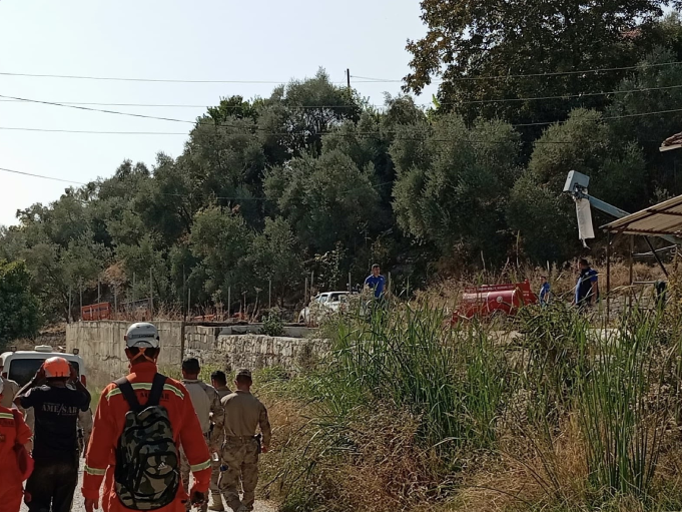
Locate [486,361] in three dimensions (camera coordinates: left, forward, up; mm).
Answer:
(-1572, 11590, -1138)

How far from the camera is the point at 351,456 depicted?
39.4 feet

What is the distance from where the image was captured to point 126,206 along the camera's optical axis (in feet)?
180

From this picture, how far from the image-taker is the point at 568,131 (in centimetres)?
3264

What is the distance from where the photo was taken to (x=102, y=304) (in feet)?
140

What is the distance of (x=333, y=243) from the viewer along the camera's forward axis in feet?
132

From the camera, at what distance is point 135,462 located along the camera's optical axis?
611 centimetres

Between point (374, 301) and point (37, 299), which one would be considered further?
point (37, 299)

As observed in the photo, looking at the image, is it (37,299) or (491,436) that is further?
(37,299)

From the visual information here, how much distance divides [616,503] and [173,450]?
3.98 metres

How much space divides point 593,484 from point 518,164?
86.7 ft

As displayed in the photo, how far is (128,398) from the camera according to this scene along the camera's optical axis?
6360mm

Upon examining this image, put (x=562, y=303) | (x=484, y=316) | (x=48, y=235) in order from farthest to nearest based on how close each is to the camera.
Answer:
(x=48, y=235)
(x=484, y=316)
(x=562, y=303)

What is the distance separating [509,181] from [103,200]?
38471mm

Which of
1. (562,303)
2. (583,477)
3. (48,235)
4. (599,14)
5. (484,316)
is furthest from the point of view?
(48,235)

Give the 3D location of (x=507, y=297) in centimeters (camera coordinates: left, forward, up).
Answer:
(-282, 1819, -70)

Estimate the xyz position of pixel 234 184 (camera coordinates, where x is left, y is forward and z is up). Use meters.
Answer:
(4.68, 47.95, 3.14)

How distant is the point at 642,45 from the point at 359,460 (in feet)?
89.7

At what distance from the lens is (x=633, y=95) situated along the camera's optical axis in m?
32.6

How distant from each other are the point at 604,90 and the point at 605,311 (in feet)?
85.2

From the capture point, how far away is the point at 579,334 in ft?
33.2

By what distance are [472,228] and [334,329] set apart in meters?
19.7

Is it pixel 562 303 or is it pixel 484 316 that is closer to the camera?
pixel 562 303
